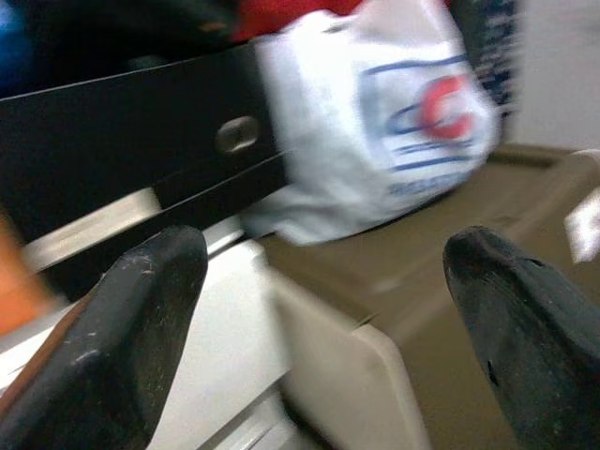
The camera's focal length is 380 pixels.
- Looking at this photo, would you say the white plastic bag at column 383, row 142 is nearer to the camera than pixel column 498, row 395?
- no
- Say whether pixel column 407, row 42 is located less than 140 mm from the camera that shot this.
- no
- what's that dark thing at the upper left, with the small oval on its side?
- it looks like a black box with a pale label strip along its lower edge.
- Pixel column 284, row 309: how much farther than pixel column 132, row 433?
- Approximately 264 mm.
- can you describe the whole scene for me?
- it's a blurry, tilted view of a cluttered storage spot, with a black box and a white plastic bag resting on brownish and white containers. something red is at the top and something orange is at the left edge. two dark gripper fingers reach in from the bottom, and nothing seems to be held between them.
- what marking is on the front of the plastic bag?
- a blurry red and blue logo
